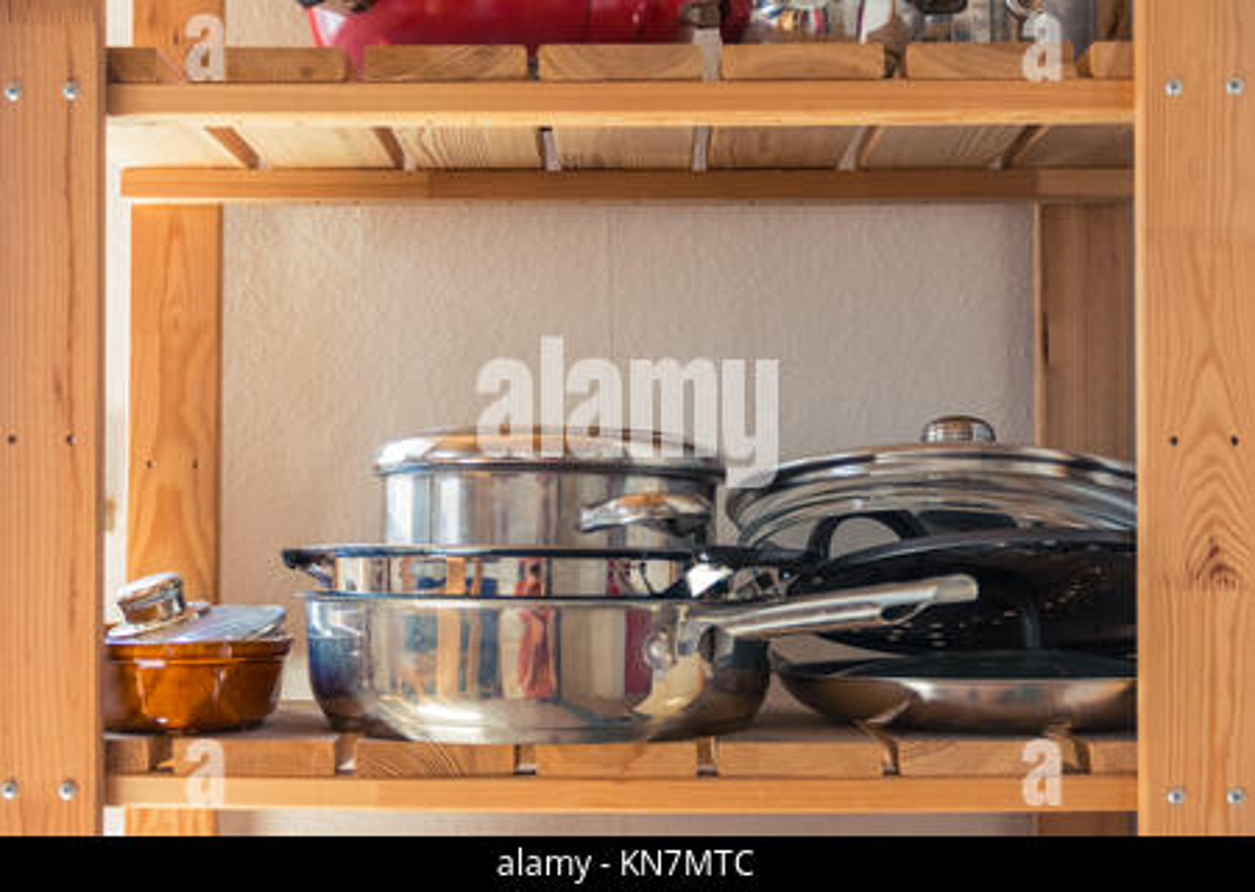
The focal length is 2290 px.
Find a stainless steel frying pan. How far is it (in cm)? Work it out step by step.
Position in the image: (971, 692)
Endpoints: (785, 684), (1136, 695)
Size in the image = √((1136 - 785)² + (695 - 684)²) = 351 px
Real size ≈ 18.9 cm
Depth = focal length · real size / size in the image = 2290 · 18.9 / 351 = 123.3 cm
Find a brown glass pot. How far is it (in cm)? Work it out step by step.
Position in the image: (193, 684)
Endpoints: (104, 692), (280, 675)
Size in the image = √((280 - 104)² + (692 - 675)²) = 177 px
Real size ≈ 9.7 cm
Depth = focal length · real size / size in the image = 2290 · 9.7 / 177 = 125.5 cm
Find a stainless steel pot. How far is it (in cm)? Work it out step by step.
Position in the image: (567, 662)
Endpoints: (310, 678), (974, 595)
Size in the image = √((974 - 310)² + (678 - 595)²) = 669 px
Real size ≈ 34.8 cm
Depth = focal length · real size / size in the image = 2290 · 34.8 / 669 = 119.1 cm
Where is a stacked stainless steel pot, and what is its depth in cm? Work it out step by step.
Position in the image: (559, 595)
Endpoints: (308, 600), (971, 595)
Size in the image = √((971 - 308)² + (600 - 595)²) = 663 px
Real size ≈ 34.8 cm
Depth = focal length · real size / size in the image = 2290 · 34.8 / 663 = 120.2 cm
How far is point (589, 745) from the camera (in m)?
1.195
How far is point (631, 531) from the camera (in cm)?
124.8
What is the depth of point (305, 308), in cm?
160.8
